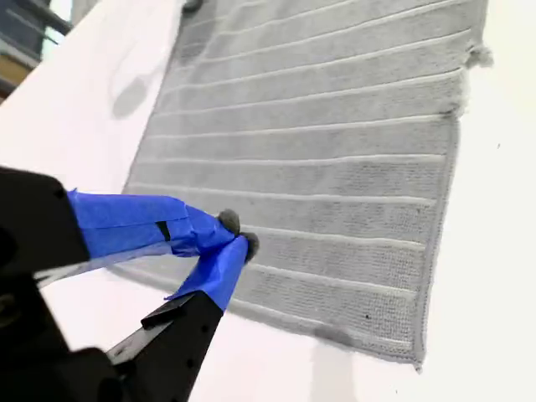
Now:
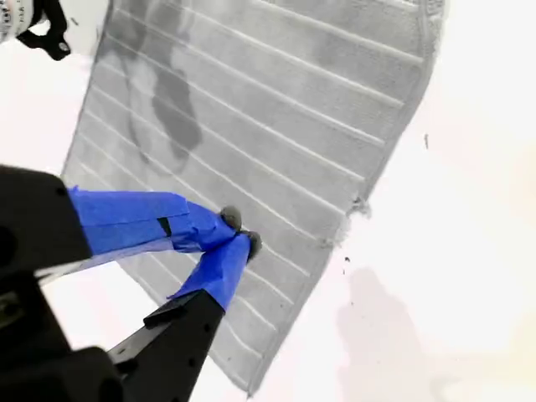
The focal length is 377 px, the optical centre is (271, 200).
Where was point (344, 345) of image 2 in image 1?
[363, 363]
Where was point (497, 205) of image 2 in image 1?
out of view
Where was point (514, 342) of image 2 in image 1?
out of view
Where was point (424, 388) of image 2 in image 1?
out of view
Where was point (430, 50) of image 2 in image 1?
out of view
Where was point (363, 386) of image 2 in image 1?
out of view
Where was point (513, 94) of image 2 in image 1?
out of view
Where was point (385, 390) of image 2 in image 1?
out of view
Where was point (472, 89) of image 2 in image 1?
out of view
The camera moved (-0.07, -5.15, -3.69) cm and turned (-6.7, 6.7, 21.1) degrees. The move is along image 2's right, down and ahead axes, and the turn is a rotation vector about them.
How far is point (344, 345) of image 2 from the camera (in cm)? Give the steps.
Same point in image 1: (363, 363)
Lens distortion: small
Corrected for the turn = (363, 363) rotated by (6.7, -6.7, -21.1) degrees = (357, 277)
Shift in y = 277 - 345 = -68 px
Pixels from centre = 277 - 200 = 77 px
Depth = (focal length * move down - pixels from centre * move ahead) / shift = (377 * (-5.15) - 77 * (-3.69)) / (-68) = (-1941.55 - (-284.13)) / (-68) = -1657.42 / (-68) = 24.4 cm
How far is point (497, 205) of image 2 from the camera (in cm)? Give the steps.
Same point in image 1: out of view, so can't triangulate
Depth ≈ 20.0 cm
